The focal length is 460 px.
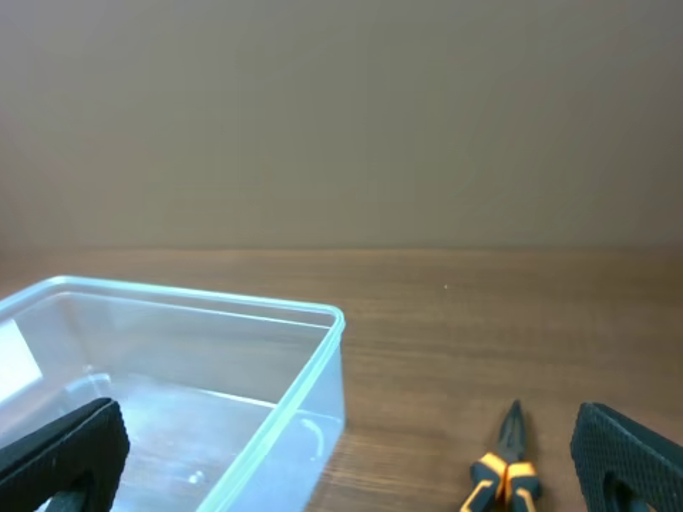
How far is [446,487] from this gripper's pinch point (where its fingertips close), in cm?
23.8

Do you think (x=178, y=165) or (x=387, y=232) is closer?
(x=387, y=232)

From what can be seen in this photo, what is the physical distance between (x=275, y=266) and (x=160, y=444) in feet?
1.016

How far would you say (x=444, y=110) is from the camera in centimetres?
54.6

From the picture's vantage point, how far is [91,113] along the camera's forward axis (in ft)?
2.282

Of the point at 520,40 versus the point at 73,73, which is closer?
the point at 520,40

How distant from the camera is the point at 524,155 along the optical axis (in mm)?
543

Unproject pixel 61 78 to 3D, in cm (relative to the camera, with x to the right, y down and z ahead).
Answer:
(-41.2, -26.2, 68.3)

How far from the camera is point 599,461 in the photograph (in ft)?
0.278

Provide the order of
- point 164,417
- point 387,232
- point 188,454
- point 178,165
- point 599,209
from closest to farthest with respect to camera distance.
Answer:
point 188,454
point 164,417
point 599,209
point 387,232
point 178,165

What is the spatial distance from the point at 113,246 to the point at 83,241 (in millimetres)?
85

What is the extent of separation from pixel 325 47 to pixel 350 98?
0.066 m

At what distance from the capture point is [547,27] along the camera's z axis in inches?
18.75

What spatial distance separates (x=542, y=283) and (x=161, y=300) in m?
0.393

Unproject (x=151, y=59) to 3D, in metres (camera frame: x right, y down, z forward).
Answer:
(-0.257, -0.267, 0.626)

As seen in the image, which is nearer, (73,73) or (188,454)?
(188,454)

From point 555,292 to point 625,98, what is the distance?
0.222 metres

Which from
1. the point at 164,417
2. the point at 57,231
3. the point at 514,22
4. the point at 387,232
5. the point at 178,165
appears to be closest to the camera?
the point at 164,417

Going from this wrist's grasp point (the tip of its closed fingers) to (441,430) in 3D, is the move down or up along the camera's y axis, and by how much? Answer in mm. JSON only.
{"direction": "down", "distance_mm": 93}

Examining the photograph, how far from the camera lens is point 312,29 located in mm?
548

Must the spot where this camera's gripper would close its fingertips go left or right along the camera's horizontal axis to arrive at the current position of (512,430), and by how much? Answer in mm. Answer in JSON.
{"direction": "right", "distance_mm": 115}

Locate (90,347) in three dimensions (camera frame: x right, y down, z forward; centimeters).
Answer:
(-24.3, 8.9, 45.0)

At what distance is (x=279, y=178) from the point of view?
65.5cm

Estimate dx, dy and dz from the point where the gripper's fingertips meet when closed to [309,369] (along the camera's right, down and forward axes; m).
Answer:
(-0.020, 0.029, 0.165)

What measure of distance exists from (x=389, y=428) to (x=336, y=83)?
1.353 ft

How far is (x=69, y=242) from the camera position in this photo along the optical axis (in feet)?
2.721

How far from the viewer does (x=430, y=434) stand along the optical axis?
0.334m
